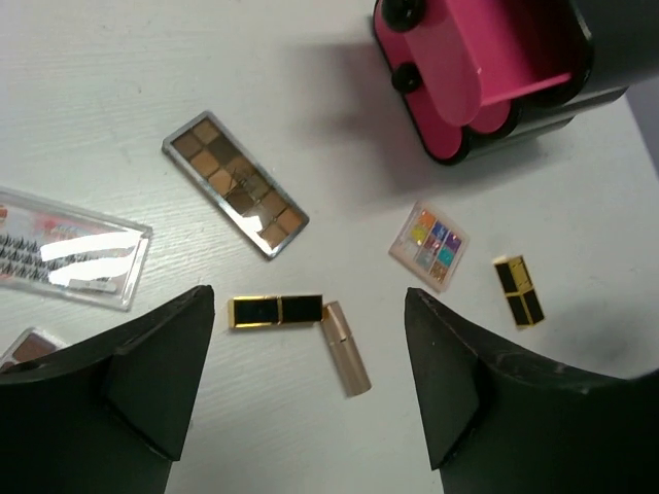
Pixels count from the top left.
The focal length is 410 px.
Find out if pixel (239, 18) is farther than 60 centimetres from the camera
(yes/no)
no
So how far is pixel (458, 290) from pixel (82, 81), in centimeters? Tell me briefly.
Pixel (458, 290) and pixel (82, 81) are 38.7 centimetres apart.
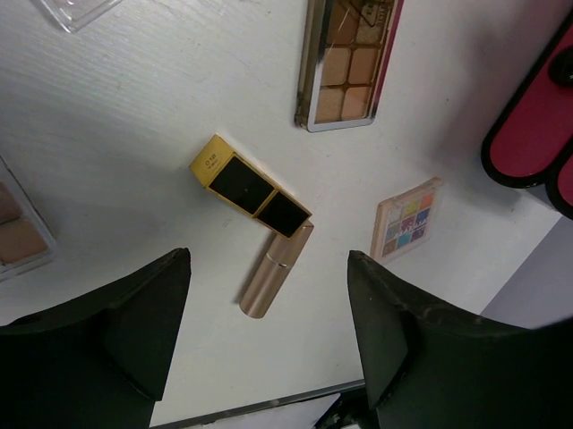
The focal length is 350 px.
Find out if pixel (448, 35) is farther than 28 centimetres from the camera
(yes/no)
no
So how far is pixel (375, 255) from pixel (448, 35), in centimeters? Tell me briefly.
Pixel (375, 255) and pixel (448, 35) are 18.4 centimetres apart.
